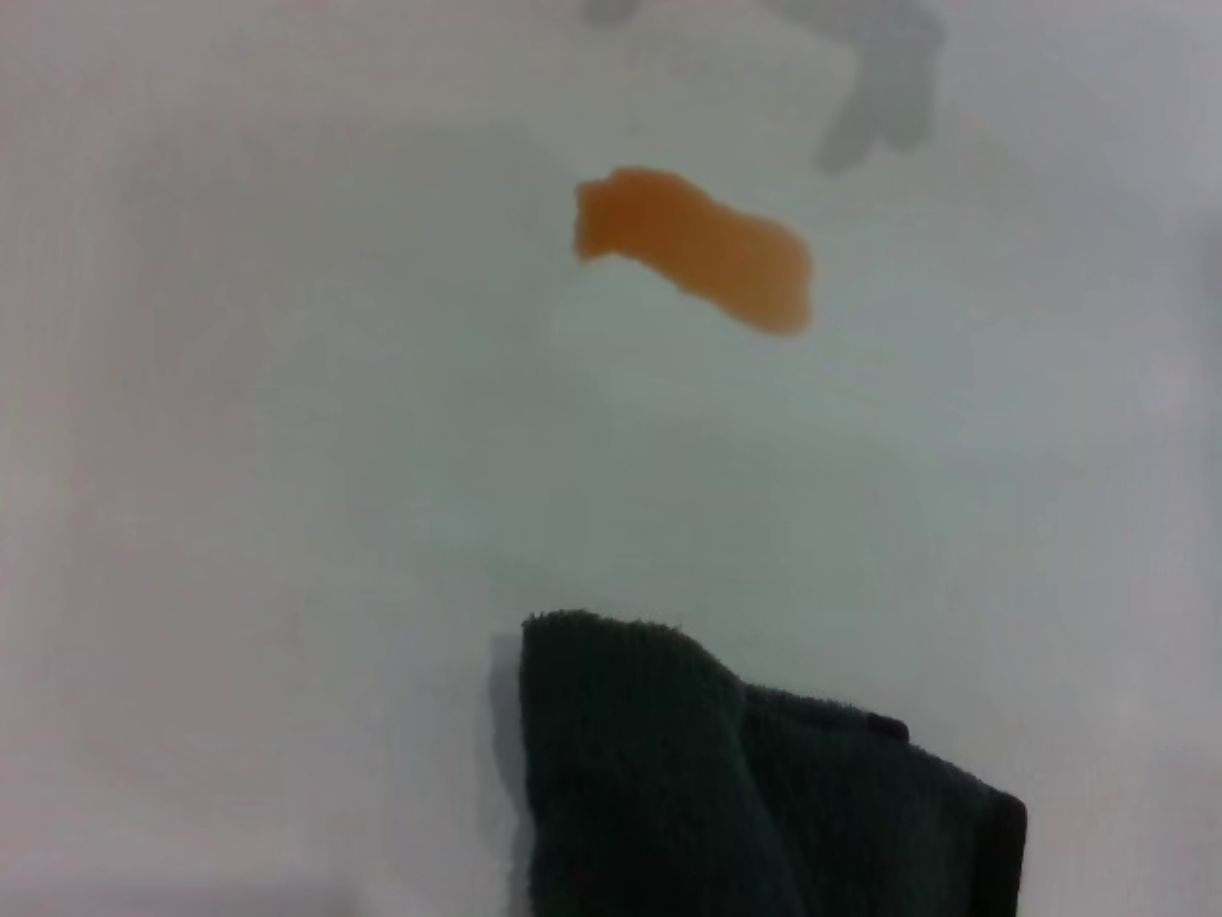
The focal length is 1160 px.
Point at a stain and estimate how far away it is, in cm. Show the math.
Location: (736, 258)
Opposite edges: (576, 196), (809, 289)
Span in the image = sqrt((809 - 576)^2 + (289 - 196)^2) = 251 px
Real span: about 6.0 cm
Depth = focal length * real span / span in the image = 1160 * 6.0 / 251 = 27.7 cm
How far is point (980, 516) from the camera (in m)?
0.263
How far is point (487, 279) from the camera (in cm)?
26.0
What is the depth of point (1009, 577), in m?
0.257
